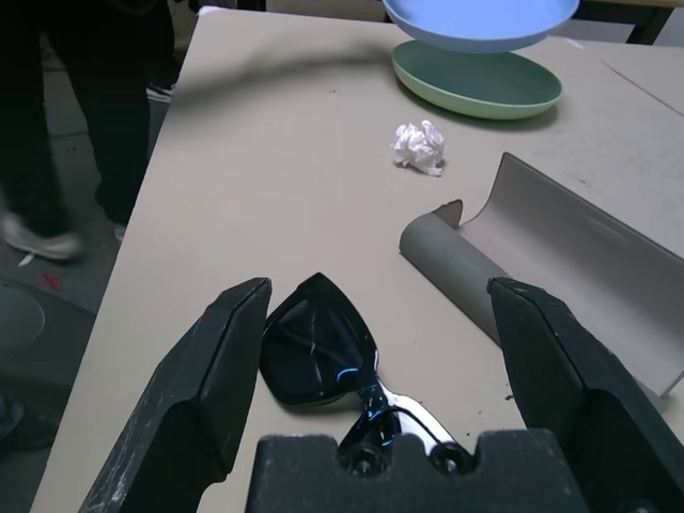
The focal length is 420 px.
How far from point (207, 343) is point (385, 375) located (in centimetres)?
12.7

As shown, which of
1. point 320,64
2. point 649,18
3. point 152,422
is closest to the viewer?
point 152,422

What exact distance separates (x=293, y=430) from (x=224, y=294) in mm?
93

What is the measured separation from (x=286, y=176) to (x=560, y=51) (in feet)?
1.842

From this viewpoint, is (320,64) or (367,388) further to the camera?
(320,64)

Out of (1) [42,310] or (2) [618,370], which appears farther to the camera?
(1) [42,310]

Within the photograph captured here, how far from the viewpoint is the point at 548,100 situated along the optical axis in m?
0.439

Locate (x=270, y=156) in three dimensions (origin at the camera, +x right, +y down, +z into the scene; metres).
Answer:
(-0.052, -0.076, 0.326)

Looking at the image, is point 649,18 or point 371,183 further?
point 649,18

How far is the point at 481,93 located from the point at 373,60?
13.6 centimetres

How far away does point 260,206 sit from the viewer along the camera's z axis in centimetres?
27.9

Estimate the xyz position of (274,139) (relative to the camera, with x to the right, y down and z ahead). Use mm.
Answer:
(-52, -95, 346)

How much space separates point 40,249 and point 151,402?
1281 millimetres

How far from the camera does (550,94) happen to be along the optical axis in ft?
1.464

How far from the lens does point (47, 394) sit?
0.360 metres

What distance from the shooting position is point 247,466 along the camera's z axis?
0.162 meters

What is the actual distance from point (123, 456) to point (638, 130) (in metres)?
0.556

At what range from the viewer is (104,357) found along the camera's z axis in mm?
185

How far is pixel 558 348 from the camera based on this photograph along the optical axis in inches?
3.45

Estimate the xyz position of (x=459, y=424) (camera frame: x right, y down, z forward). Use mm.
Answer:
(54, 75, 186)

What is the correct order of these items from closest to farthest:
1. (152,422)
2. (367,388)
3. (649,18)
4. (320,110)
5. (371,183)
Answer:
(152,422) < (367,388) < (371,183) < (320,110) < (649,18)

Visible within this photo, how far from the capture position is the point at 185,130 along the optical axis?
13.24 inches

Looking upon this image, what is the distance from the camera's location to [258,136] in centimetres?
34.6
